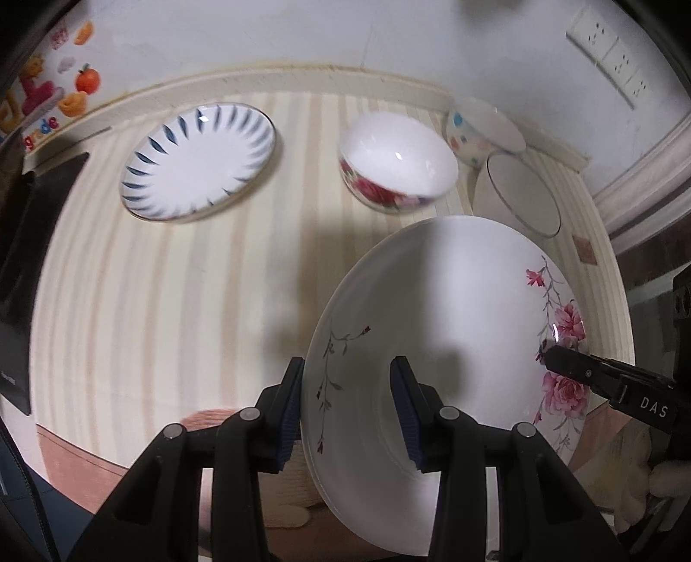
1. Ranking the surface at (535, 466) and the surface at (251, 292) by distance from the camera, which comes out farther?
the surface at (251, 292)
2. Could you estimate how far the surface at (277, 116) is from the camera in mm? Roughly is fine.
274 millimeters
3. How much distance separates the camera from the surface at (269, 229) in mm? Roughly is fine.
231 millimeters
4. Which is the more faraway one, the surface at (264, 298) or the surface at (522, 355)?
the surface at (264, 298)
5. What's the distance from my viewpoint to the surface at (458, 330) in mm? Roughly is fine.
157 millimeters
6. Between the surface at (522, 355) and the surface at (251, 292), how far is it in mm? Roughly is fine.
218 millimeters
